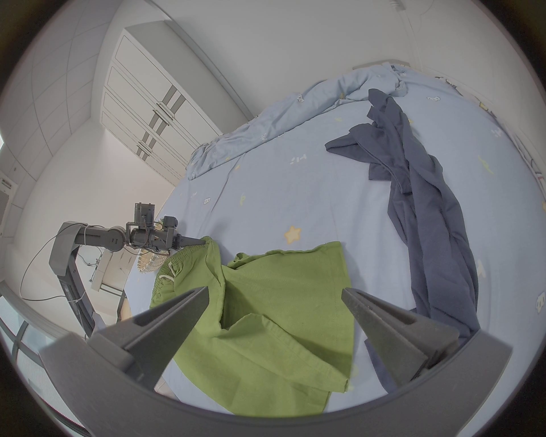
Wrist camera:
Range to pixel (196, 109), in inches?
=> 39.3
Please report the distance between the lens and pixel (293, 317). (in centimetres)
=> 18.8
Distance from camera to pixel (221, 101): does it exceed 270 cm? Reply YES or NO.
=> NO.
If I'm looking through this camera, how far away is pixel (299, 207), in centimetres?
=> 30.5
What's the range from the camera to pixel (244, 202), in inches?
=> 16.6
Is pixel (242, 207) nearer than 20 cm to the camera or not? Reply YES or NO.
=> NO.
